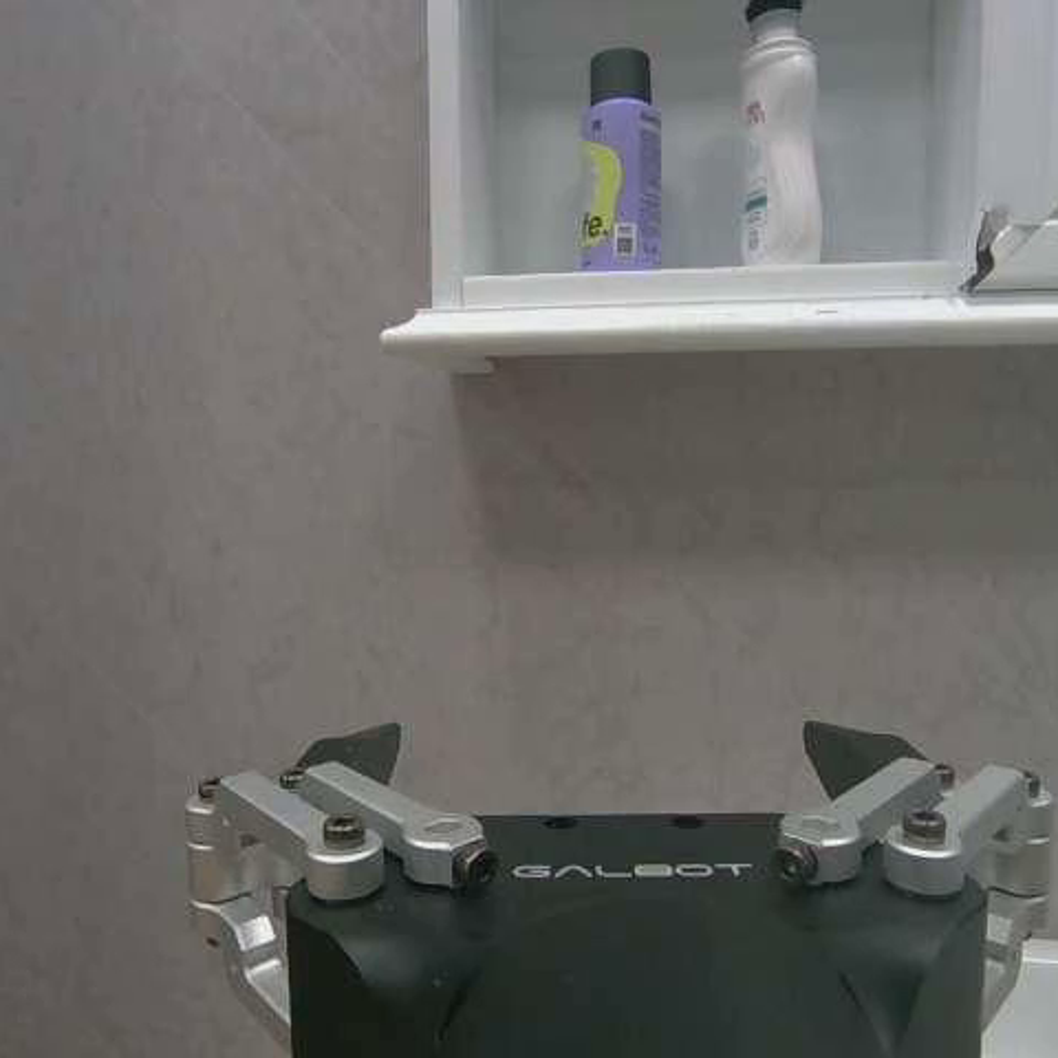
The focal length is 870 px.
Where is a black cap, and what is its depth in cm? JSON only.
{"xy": [622, 71], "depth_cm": 46.3}
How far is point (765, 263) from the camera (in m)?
0.466
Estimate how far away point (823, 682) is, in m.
0.556
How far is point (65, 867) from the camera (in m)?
0.659
